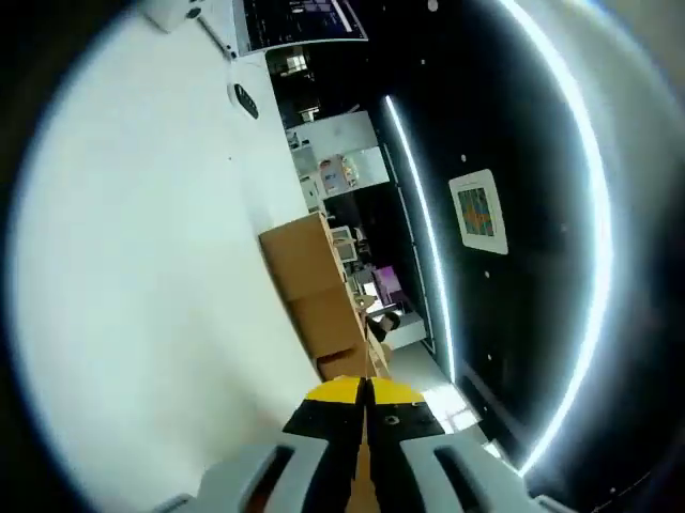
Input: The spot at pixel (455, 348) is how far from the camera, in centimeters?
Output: 436 centimeters
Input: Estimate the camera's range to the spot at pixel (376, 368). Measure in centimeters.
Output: 35 centimeters
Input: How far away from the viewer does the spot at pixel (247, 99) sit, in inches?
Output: 10 inches
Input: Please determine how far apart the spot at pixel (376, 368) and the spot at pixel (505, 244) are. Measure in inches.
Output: 90 inches
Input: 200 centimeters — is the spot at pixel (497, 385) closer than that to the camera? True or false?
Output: false
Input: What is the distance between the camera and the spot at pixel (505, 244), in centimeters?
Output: 200 centimeters
